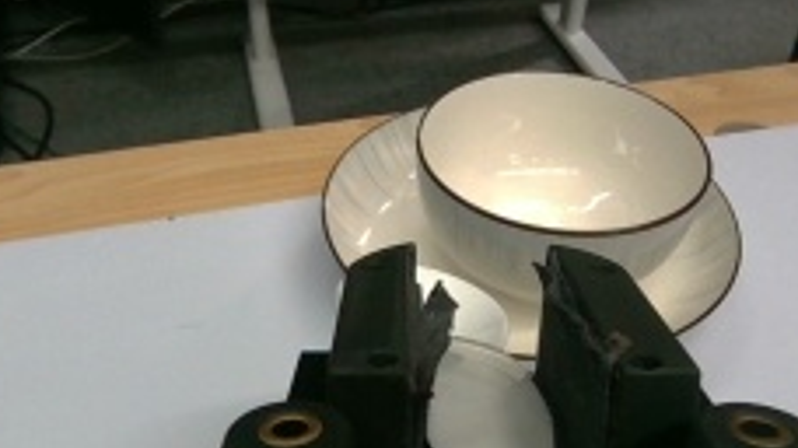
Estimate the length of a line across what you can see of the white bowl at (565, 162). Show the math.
True size ≈ 11.0 cm
Edge pixels: (421, 185), (708, 185)
Size in pixels = 708 - 421 = 287 px
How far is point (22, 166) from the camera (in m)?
0.431
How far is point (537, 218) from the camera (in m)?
0.345
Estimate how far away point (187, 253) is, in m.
0.352
